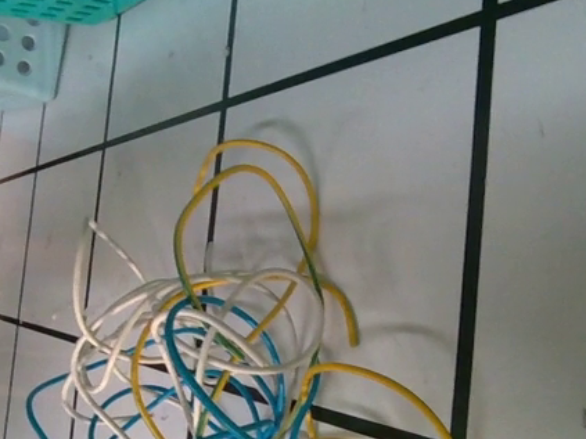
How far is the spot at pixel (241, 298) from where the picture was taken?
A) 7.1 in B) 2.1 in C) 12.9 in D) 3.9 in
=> A) 7.1 in
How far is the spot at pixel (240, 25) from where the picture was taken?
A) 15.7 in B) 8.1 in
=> B) 8.1 in
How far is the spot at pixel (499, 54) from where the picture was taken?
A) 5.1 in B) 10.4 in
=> A) 5.1 in
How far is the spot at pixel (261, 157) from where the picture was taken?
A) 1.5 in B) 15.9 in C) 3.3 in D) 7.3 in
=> D) 7.3 in
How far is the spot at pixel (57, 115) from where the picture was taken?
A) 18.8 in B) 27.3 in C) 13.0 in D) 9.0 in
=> C) 13.0 in
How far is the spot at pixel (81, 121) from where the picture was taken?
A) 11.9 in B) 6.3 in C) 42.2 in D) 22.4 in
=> A) 11.9 in
